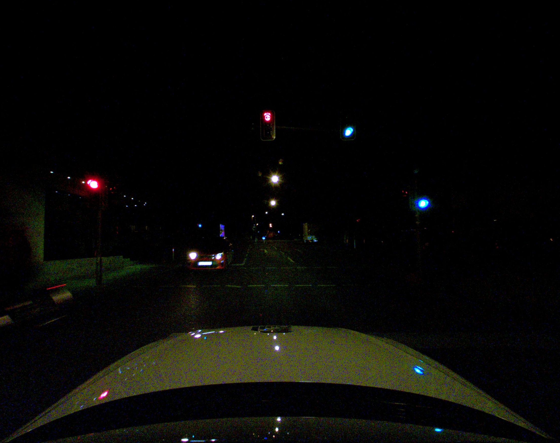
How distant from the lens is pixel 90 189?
27.6 feet

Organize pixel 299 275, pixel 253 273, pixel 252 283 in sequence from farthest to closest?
pixel 253 273, pixel 299 275, pixel 252 283

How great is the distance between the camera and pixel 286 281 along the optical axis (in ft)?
26.2

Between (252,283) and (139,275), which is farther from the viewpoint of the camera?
(139,275)

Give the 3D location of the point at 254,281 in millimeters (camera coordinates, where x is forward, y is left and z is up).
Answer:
(7929, 830, -1916)

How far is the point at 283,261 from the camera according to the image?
13602mm

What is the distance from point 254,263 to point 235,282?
16.9 ft

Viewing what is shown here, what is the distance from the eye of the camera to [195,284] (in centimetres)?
757

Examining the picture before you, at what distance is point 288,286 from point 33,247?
557 cm

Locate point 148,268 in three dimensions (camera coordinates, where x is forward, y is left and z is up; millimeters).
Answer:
(10535, 5810, -2050)

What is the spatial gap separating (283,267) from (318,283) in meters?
3.91

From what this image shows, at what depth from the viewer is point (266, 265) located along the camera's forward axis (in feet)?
39.7

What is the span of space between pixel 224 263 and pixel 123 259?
5.05 metres

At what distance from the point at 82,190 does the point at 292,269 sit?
8.46 m

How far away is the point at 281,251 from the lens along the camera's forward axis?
22026 mm

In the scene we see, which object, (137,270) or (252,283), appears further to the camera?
(137,270)

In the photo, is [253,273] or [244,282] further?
[253,273]

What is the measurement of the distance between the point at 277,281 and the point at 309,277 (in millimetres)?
1385

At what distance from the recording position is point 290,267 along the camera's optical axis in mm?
11381

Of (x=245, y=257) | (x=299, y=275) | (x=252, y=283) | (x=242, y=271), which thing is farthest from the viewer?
(x=245, y=257)

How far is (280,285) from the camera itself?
7260 millimetres

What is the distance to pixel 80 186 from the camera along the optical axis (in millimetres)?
7915

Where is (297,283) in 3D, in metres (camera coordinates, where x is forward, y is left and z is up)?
(7.65, -0.53, -1.89)
